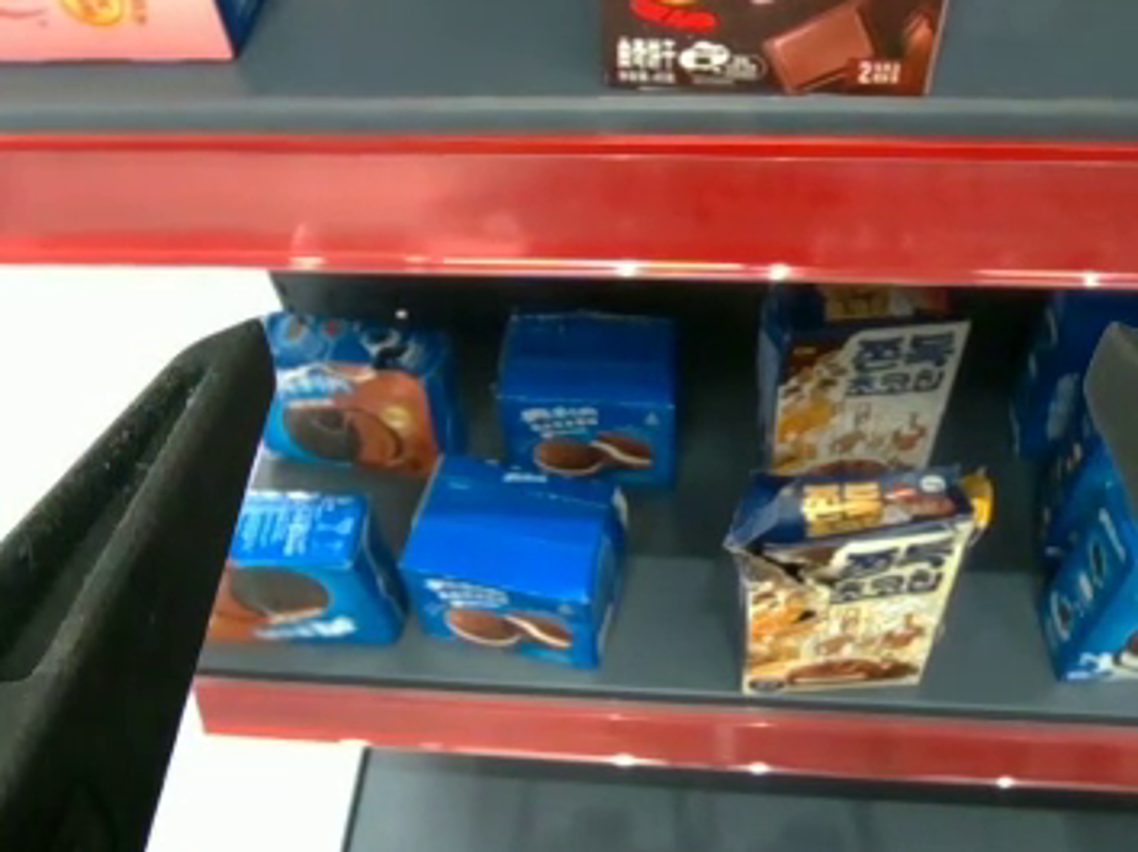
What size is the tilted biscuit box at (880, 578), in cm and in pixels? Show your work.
True span ≈ 10.8 cm
Opposite edges: (739, 585), (957, 575)
Span in pixels = √((957 − 739)² + (585 − 575)²) = 218 px
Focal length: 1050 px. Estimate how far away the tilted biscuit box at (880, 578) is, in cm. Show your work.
Depth = focal length × true span ÷ span in pixels = 1050 × 10.8 ÷ 218 = 52.0 cm
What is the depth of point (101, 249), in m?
0.277
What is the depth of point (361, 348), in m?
0.621
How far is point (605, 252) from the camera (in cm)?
25.6
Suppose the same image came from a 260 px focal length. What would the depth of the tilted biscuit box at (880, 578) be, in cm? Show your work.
Depth = focal length × true span ÷ span in pixels = 260 × 10.8 ÷ 218 = 12.9 cm
